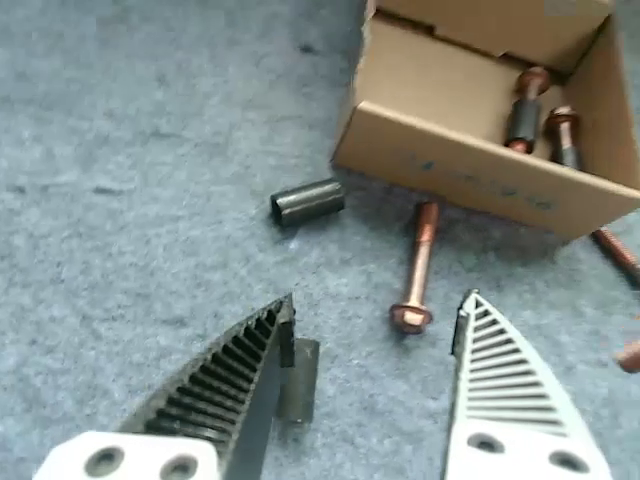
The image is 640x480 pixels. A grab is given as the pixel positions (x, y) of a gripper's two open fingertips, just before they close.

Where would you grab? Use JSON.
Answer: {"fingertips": [[399, 356], [411, 291]]}

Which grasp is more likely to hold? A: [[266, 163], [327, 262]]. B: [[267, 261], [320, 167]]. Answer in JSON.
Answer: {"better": "A", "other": "blocked"}

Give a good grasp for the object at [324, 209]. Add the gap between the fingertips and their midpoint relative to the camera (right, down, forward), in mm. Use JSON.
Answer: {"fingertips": [[279, 179], [314, 243]], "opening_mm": 39, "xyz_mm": [-12, -15, 228]}

